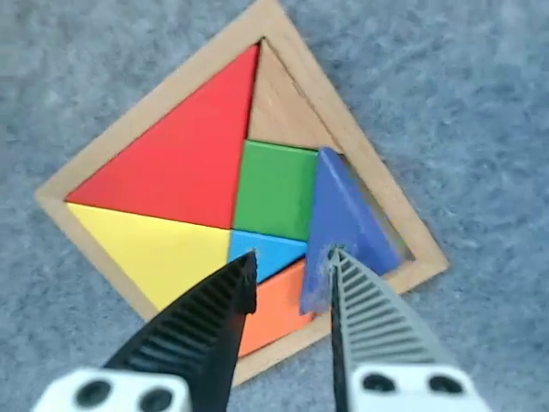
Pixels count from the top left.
Looking through the camera, the red triangle seen at (179,154) is about 5.8 inches away.
Comparing how far point (49,361) and the wooden tray seen at (351,142) are from the camera, the nearer is the wooden tray seen at (351,142).
Of point (225,52) and point (305,320), the one with the larger depth is point (305,320).
